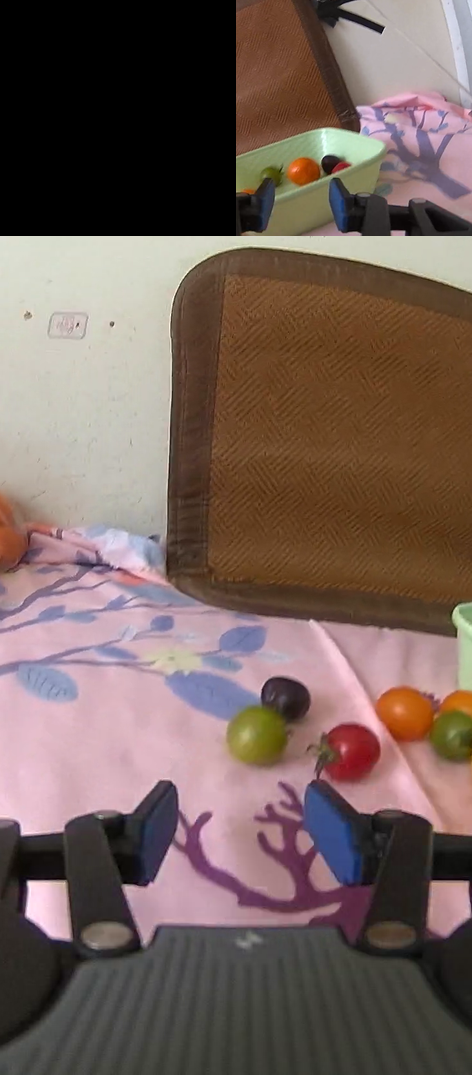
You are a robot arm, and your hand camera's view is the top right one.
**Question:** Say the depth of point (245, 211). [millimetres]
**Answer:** ~85 millimetres.

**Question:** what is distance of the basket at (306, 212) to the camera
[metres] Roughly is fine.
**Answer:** ~0.21 metres.

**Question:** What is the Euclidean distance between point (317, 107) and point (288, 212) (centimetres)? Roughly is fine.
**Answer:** ~29 centimetres.

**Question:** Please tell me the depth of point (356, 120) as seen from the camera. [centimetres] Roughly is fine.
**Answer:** ~48 centimetres.

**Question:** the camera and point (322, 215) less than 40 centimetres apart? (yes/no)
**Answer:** Yes.

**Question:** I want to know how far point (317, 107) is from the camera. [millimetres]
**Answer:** ~472 millimetres.

